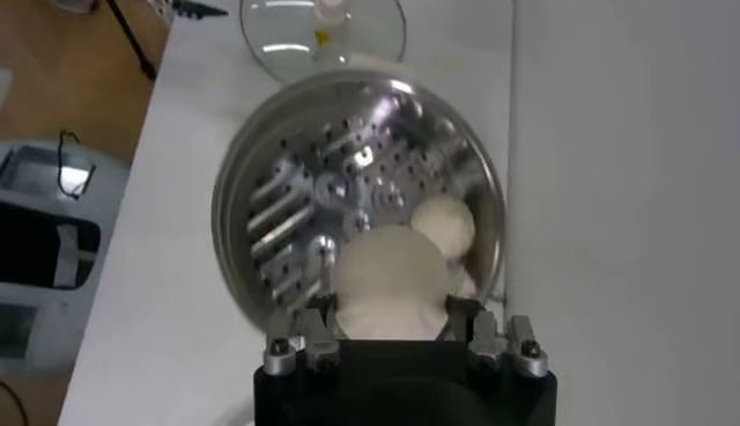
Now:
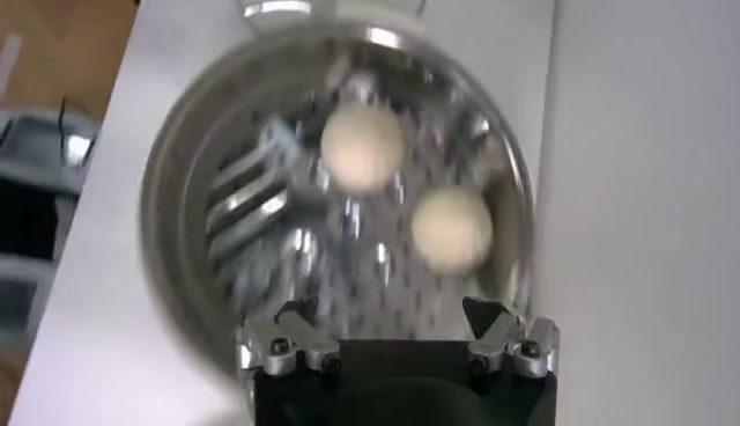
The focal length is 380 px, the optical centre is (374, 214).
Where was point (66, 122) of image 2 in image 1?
[64, 152]
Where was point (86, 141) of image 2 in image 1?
[82, 171]
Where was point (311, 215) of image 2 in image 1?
[331, 222]
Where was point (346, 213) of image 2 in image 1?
[358, 220]
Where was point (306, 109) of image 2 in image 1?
[323, 138]
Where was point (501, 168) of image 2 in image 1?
[478, 179]
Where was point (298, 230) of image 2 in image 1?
[321, 235]
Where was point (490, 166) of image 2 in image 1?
[470, 177]
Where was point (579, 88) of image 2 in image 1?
[535, 113]
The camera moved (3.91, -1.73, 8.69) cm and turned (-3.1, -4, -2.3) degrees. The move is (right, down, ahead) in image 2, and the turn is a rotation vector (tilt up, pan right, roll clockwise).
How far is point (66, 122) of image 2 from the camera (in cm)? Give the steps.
In image 1: (64, 152)
Lens distortion: small
Corrected for the turn = (64, 152) rotated by (3.1, 4, 2.3) degrees = (106, 123)
Disparity in x = 106 − 66 = 40 px
Pixels from centre = 106 − 374 = -268 px
Depth = (focal length × move right − pixels from centre × move ahead) ÷ disparity = (380 × 3.91 − (-268) × 8.69) ÷ 40 = (1485.8 − (-2328.92)) ÷ 40 = 3814.72 ÷ 40 = 95.4 cm
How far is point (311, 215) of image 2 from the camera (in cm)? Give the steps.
In image 1: (331, 222)
Lens distortion: small
Corrected for the turn = (331, 222) rotated by (3.1, 4, 2.3) degrees = (358, 200)
Disparity in x = 358 − 311 = 47 px
Pixels from centre = 358 − 374 = -16 px
Depth = (focal length × move right − pixels from centre × move ahead) ÷ disparity = (380 × 3.91 − (-16) × 8.69) ÷ 47 = (1485.8 − (-139.04)) ÷ 47 = 1624.84 ÷ 47 = 34.6 cm
